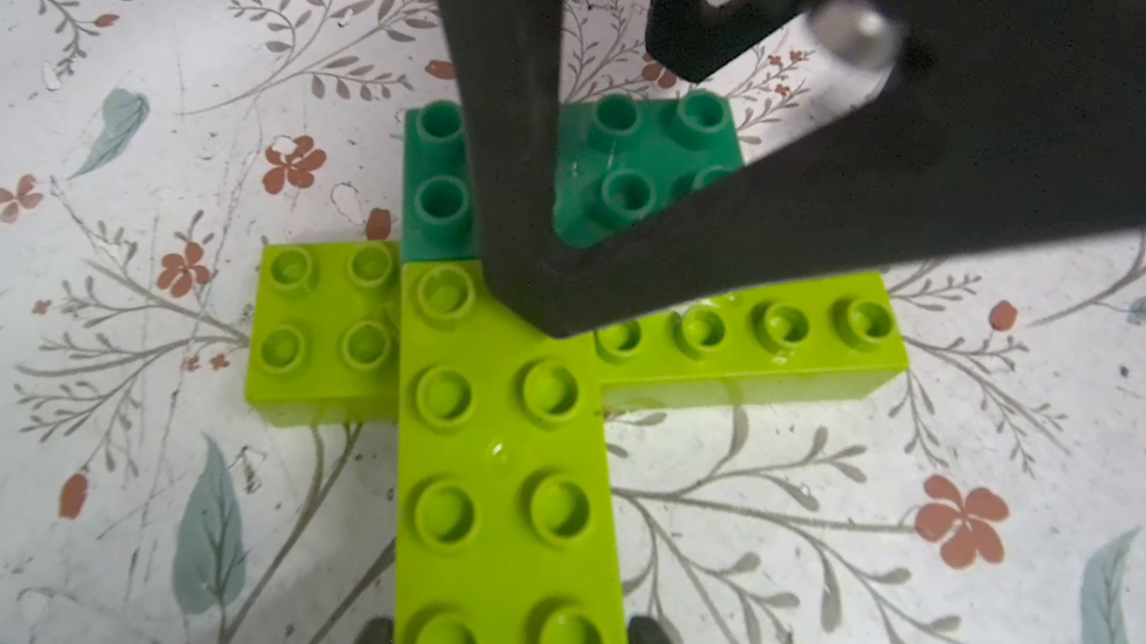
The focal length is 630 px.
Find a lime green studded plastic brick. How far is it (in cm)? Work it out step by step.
Pixel: (510, 621)
Endpoints: (398, 496), (609, 486)
Size in pixels = sqrt((609 - 398)**2 + (496 - 486)**2) = 211 px
True size ~ 3.2 cm
Distance = focal length * true size / size in pixels = 630 * 3.2 / 211 = 9.6 cm
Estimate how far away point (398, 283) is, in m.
0.123
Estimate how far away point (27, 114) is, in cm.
16.3
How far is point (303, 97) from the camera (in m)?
0.166
